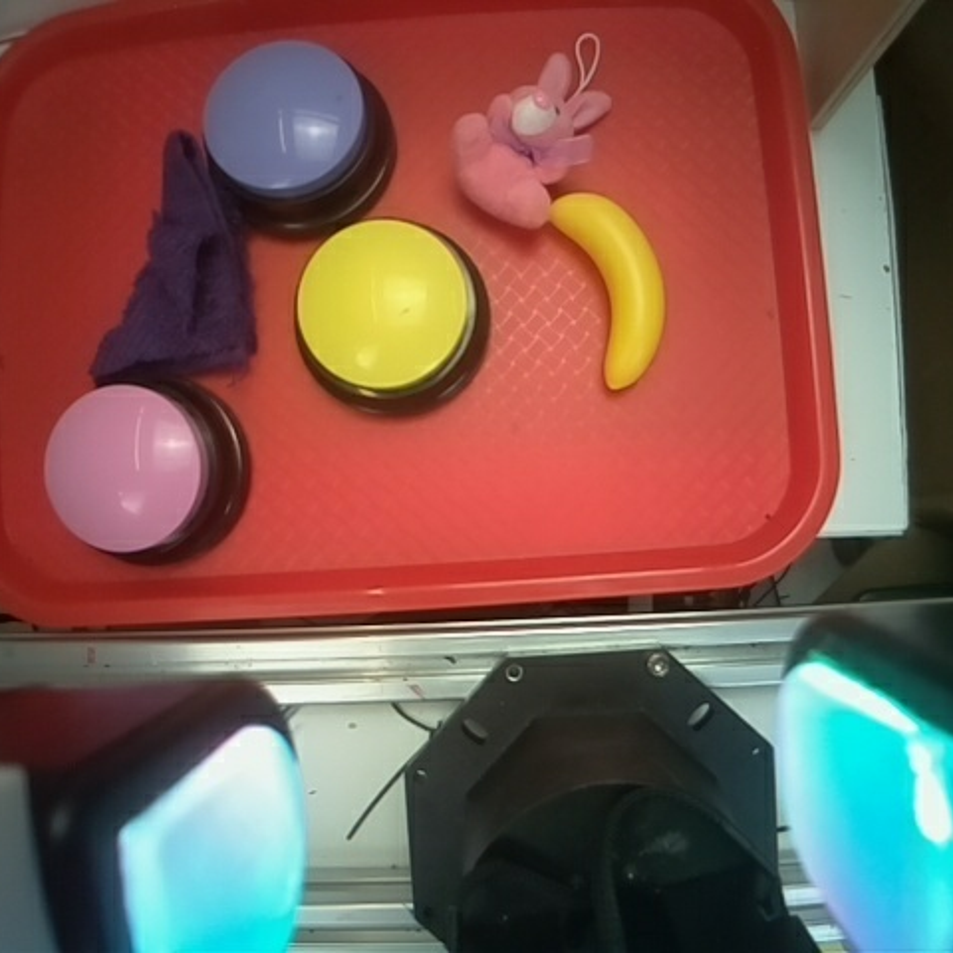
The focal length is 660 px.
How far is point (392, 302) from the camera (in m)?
0.282
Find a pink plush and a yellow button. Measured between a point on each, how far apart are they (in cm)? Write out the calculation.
Pink plush: at (541, 118), depth ≈ 28.4 cm
Yellow button: at (386, 302), depth ≈ 28.2 cm
Offset across the image ≈ 10.7 cm
Depth offset = 28.4 − 28.2 = 0.2 cm
Straight-line distance = √(offset across the image² + depth offset²) = √(10.7² + 0.2²) = 10.7 cm
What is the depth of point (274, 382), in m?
0.314
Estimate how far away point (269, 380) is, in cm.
31.4
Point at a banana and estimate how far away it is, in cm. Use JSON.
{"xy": [588, 219], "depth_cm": 30.2}
